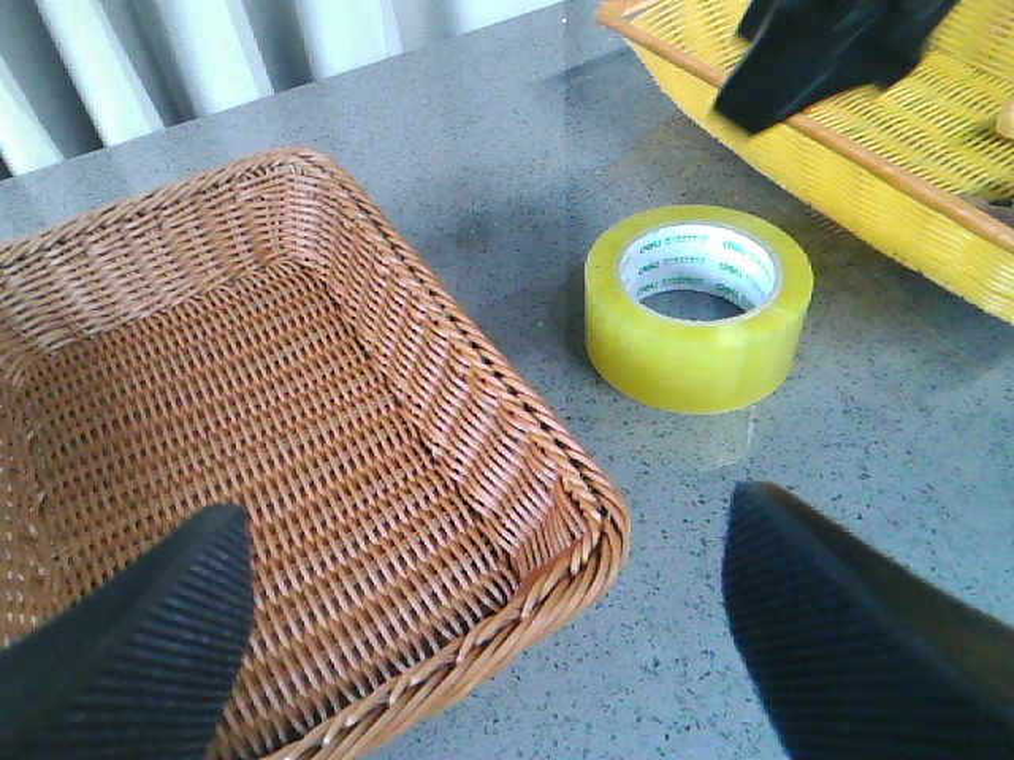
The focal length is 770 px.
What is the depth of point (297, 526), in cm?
34.4
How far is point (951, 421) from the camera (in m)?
0.366
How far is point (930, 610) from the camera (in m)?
0.073
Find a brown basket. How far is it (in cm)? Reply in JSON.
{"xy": [227, 336], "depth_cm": 42.8}
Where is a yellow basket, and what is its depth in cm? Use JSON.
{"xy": [881, 159], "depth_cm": 39.2}
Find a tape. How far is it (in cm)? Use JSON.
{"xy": [677, 364], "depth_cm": 36.7}
